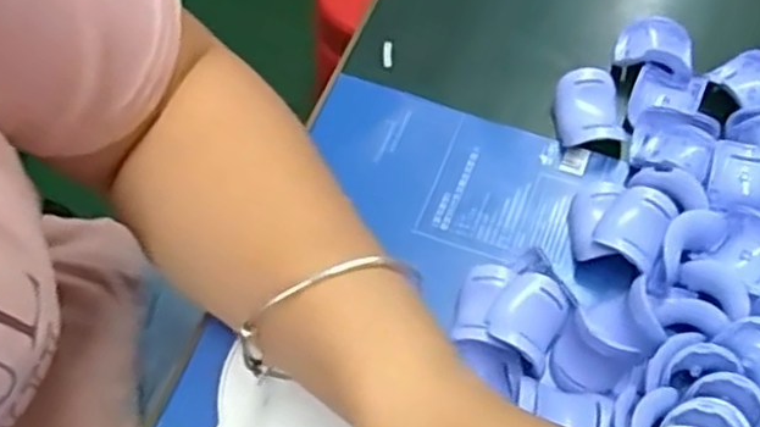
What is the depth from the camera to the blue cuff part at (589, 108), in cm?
38.0
